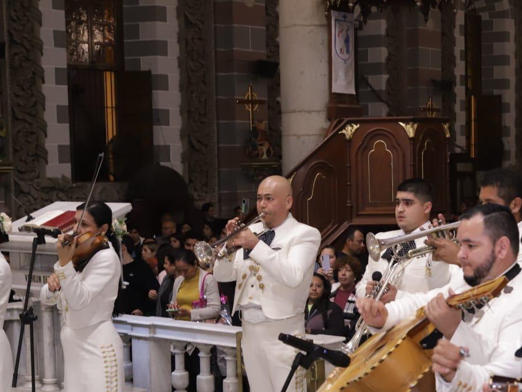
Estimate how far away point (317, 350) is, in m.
3.799
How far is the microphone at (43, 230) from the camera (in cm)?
590.2
